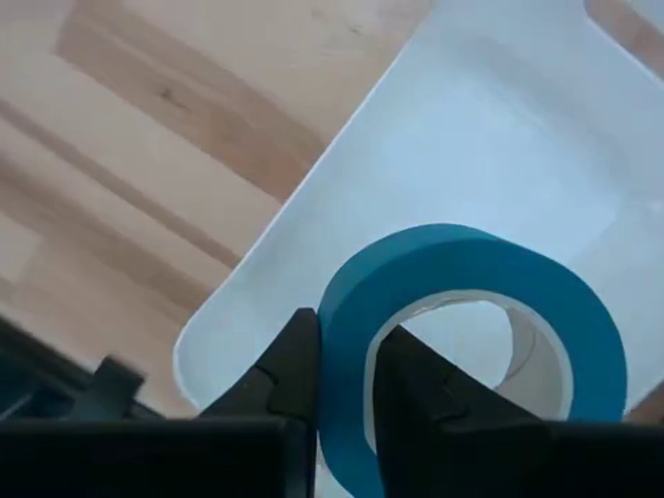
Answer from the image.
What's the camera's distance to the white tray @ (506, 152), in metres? 0.220 metres.
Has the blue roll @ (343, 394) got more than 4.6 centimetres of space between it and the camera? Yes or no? Yes.
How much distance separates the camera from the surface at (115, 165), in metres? 0.220 metres.
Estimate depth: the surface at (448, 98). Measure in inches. 8.4 inches.
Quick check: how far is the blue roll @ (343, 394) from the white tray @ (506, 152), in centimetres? 17.1 centimetres.
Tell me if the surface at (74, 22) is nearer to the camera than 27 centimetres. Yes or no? Yes.
